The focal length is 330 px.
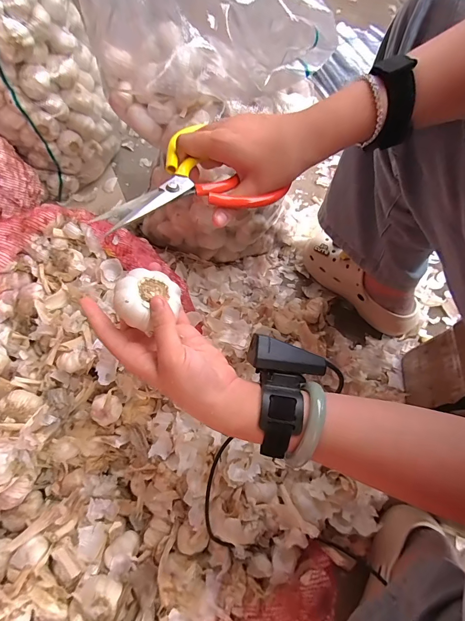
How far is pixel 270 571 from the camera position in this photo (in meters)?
0.431

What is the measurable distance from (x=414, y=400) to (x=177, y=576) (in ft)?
1.461

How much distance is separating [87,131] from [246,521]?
754mm

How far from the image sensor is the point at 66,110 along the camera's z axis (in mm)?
616

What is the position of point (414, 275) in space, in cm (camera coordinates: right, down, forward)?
(29.3, -5.6, 52.7)

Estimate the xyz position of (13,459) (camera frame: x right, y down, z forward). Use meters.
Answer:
(-0.267, 0.182, 0.399)

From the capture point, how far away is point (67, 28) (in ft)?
1.838

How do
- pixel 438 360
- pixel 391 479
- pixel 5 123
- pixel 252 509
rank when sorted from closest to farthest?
pixel 391 479 < pixel 252 509 < pixel 438 360 < pixel 5 123

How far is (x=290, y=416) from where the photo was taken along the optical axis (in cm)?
27.2

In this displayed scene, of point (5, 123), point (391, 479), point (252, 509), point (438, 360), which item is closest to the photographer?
point (391, 479)

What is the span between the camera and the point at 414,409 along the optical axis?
0.957ft

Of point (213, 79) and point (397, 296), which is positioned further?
point (397, 296)

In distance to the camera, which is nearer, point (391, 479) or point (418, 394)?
point (391, 479)

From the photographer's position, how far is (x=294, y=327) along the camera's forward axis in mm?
601

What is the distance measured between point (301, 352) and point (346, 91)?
22.0 cm

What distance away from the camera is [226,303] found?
560 millimetres

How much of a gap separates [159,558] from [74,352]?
0.293 meters

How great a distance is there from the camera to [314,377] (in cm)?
57.3

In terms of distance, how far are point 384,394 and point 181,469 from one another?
0.365 m

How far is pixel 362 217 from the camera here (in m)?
0.521

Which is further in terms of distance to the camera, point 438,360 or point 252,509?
point 438,360

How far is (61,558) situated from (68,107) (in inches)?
28.45

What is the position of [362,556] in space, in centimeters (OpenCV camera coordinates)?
(18.8, 35.3, 47.1)
